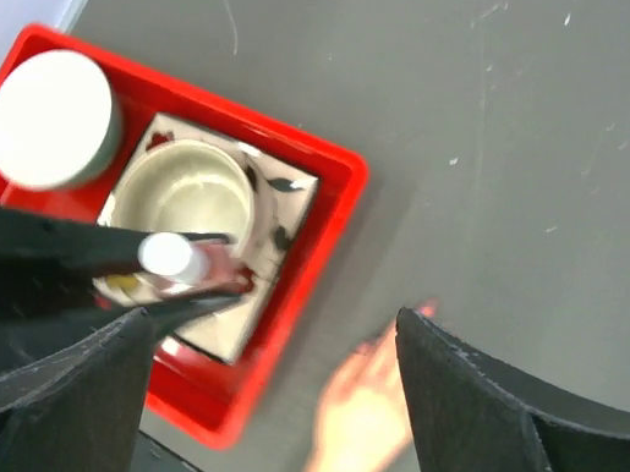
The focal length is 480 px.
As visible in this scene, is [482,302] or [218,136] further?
[218,136]

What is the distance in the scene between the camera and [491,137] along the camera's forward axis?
500 mm

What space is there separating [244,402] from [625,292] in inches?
14.20

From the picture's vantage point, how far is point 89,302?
0.743 feet

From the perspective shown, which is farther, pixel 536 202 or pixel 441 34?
pixel 441 34

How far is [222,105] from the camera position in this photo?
1.545ft

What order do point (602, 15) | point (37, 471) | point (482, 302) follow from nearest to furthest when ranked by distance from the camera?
point (37, 471) → point (482, 302) → point (602, 15)

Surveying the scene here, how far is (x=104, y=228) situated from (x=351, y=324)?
1.071 feet

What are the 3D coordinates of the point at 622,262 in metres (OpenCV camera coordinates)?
(0.284, 0.025, 0.457)

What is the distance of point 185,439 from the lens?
1.605 ft

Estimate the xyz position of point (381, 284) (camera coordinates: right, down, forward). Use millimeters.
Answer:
(66, 49, 488)

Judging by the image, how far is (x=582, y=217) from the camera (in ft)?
1.54

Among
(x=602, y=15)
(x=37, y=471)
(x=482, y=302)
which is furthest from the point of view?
(x=602, y=15)

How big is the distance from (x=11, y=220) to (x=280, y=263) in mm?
311

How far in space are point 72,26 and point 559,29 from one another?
0.59 metres

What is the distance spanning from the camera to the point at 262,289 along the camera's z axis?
18.49 inches

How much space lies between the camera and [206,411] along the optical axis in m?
0.44

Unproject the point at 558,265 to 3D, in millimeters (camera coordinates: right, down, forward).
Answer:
(230, 29, 465)

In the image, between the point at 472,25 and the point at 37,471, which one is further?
the point at 472,25

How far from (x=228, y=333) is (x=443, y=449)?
383 mm

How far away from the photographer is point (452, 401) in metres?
0.10

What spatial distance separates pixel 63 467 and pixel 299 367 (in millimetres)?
415

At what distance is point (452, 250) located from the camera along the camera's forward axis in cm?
48.4
